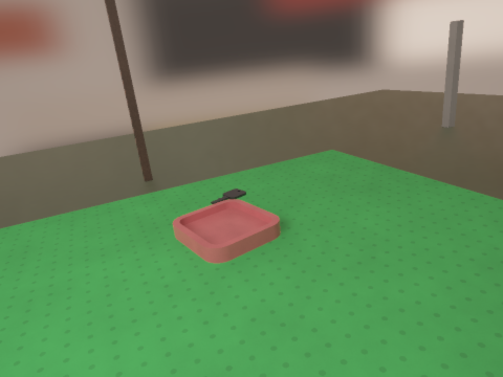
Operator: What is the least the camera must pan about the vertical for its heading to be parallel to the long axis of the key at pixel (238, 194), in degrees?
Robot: 51 degrees.
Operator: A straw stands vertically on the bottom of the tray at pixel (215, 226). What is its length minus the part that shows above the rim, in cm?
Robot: 0.8 cm.
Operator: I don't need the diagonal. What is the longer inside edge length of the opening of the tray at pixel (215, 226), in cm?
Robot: 7.9 cm.
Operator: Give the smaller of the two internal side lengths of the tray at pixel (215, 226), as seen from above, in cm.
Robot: 7.1 cm.
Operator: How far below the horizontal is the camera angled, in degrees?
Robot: 20 degrees.
